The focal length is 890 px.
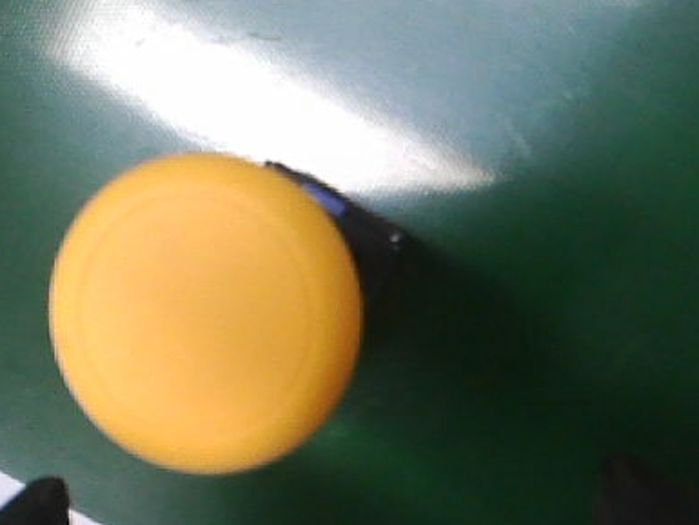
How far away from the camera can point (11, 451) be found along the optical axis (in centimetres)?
18.8

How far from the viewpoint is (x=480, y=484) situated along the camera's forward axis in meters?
0.178

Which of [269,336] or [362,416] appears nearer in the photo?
[269,336]

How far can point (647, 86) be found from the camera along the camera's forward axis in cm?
17.2

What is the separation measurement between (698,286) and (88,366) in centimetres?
11.9

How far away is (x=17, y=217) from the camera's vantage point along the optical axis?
0.187m

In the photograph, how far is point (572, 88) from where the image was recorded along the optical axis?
0.568 feet

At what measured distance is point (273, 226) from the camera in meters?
0.099

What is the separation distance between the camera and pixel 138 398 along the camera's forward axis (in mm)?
100

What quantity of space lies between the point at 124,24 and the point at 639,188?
107 millimetres

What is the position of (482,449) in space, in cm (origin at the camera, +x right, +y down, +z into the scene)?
(2.6, 3.7, 17.7)

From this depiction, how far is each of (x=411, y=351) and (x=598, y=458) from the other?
4.2cm

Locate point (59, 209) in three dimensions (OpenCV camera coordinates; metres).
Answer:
(-0.061, -0.011, 0.186)

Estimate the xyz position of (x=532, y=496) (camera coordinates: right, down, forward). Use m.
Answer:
(0.036, 0.046, 0.177)

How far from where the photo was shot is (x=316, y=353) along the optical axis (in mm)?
99

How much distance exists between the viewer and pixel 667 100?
0.171m

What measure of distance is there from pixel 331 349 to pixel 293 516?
0.093m

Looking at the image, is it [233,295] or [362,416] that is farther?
[362,416]

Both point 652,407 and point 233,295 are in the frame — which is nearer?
point 233,295

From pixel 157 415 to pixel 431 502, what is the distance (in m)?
0.093
